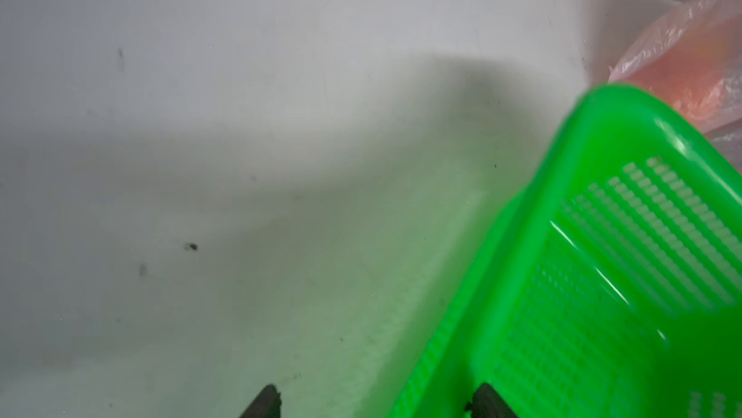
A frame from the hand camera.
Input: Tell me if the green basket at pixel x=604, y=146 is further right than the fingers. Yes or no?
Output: Yes.
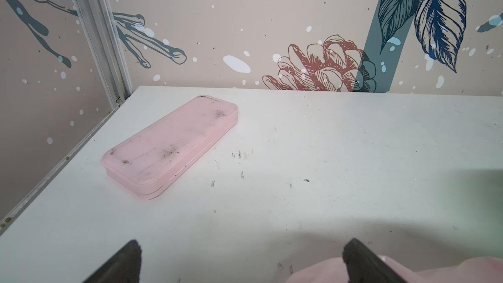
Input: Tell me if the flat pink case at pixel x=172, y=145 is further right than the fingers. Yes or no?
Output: No.
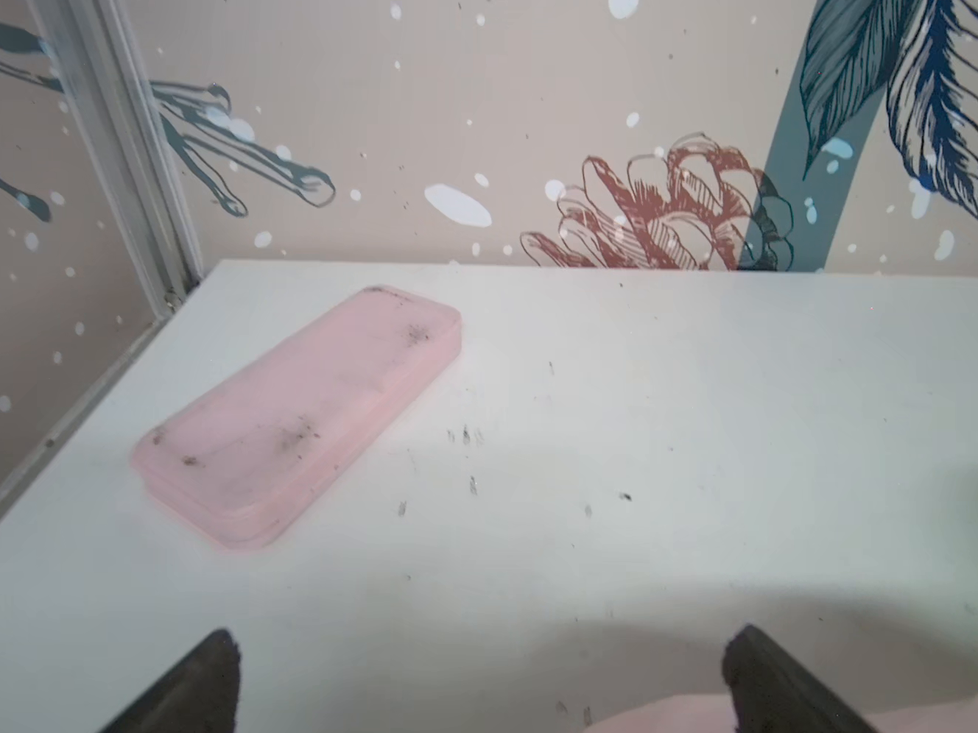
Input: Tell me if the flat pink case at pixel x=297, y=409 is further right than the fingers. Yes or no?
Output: No.
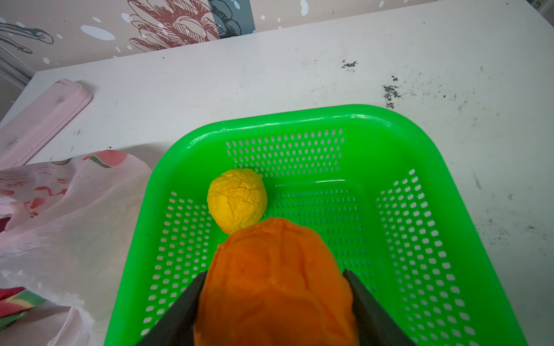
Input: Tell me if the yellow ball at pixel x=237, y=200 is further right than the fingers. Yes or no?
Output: No.
